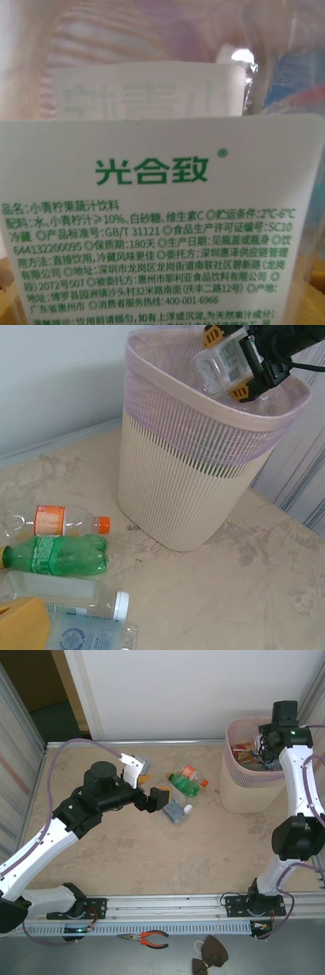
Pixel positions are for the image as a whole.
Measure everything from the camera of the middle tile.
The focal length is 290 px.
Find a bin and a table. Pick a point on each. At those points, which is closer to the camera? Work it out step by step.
Bin: pixel (174, 489), depth ≈ 43.5 cm
Table: pixel (270, 607), depth ≈ 50.7 cm
Compare the depths: 43.5 < 50.7
Answer: bin
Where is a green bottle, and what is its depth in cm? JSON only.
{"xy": [58, 554], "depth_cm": 40.8}
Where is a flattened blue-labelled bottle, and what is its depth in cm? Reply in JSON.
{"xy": [92, 643], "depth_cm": 34.1}
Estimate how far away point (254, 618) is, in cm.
48.3
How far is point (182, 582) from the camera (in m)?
0.494
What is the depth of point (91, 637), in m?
0.346
